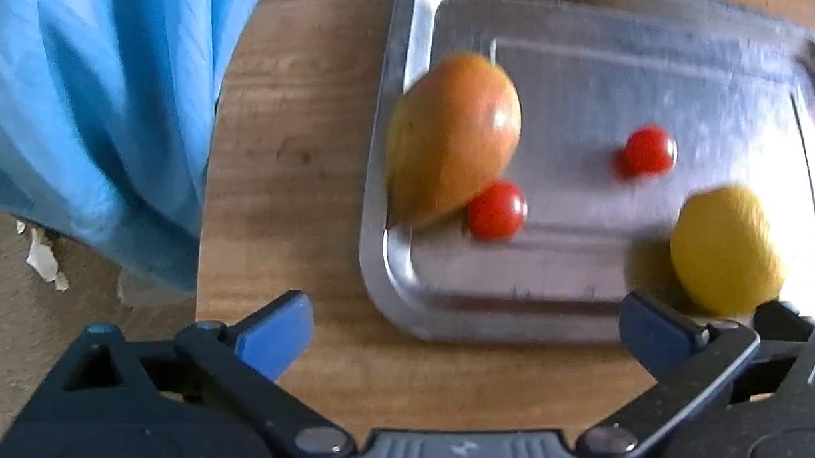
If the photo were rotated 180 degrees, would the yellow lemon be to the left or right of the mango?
left
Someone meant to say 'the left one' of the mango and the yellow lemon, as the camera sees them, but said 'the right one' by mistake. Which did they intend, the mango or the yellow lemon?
the mango
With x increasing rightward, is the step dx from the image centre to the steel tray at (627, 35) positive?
yes
